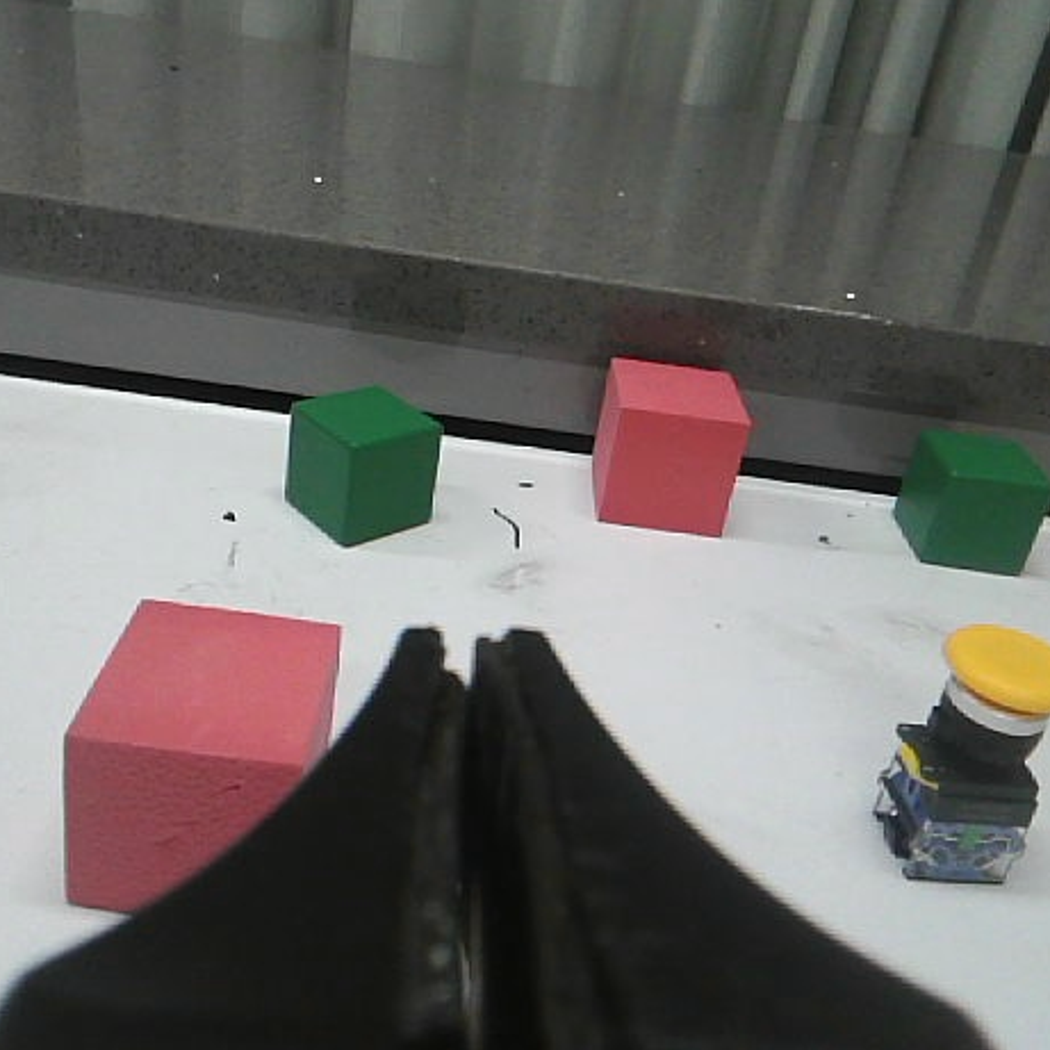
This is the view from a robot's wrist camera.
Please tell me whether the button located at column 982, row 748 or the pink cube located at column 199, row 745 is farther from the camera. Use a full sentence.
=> Between the pink cube located at column 199, row 745 and the button located at column 982, row 748, the one that lies farther from the camera is the button.
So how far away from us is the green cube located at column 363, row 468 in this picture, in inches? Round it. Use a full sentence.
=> Along the camera's viewing axis, the green cube located at column 363, row 468 is 18 in out.
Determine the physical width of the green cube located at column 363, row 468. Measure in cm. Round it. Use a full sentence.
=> Measured across, the green cube located at column 363, row 468 comes to 6 cm.
